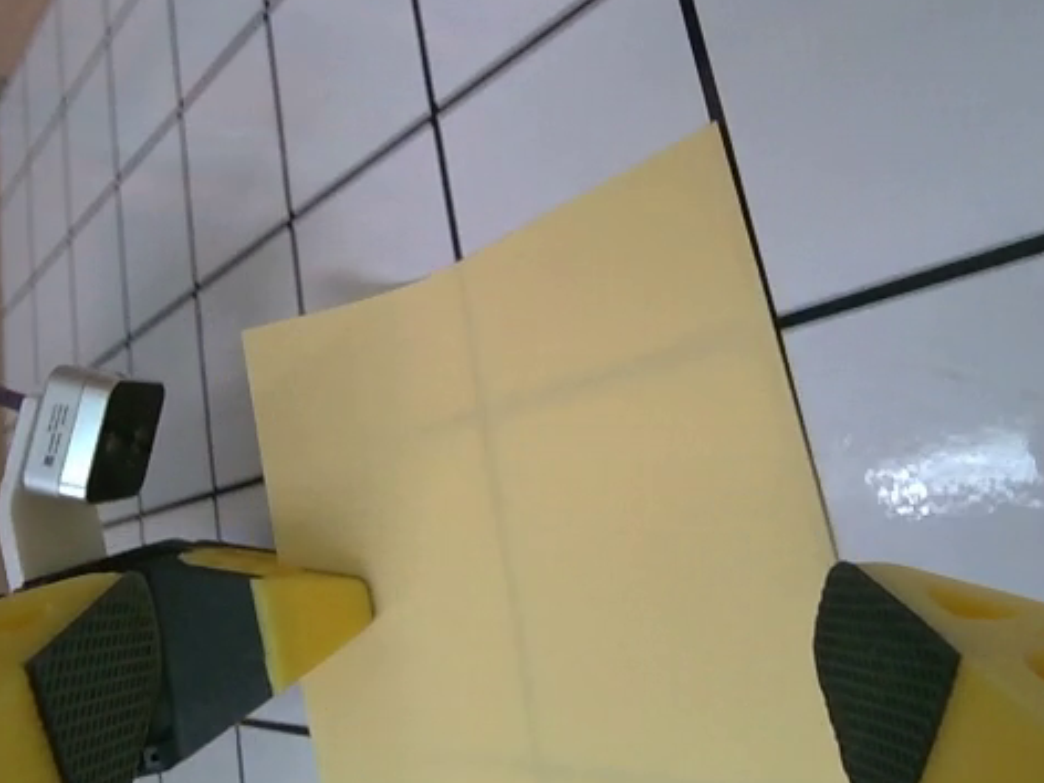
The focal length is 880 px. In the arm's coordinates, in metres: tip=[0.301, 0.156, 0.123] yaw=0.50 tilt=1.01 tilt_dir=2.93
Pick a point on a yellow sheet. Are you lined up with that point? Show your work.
Yellow sheet: at (543, 439)
Spot straight below the gripper: (945, 514)
Offset right in the image ~ -0.107 m
Offset up in the image ~ 0.012 m
Image right, in the arm's axes = (cos(yaw), sin(yaw)) = (cos(0.50), sin(0.50)) = (0.878, 0.479)
Image up, in the arm's axes = (-sin(yaw), cos(yaw)) = (-0.479, 0.878)
Move = offset right * image right + offset up * image up = -0.107 * (0.878, 0.479) + 0.012 * (-0.479, 0.878) = (-0.100, -0.041) m
Goal = tip + move = (0.301, 0.156) + (-0.100, -0.041) = (0.201, 0.115) m
Distance to move = sqrt((-0.100)**2 + (-0.041)**2) = 0.108 m
Lined up (within 0.02 m)? 0.108 >= 0.02, so no
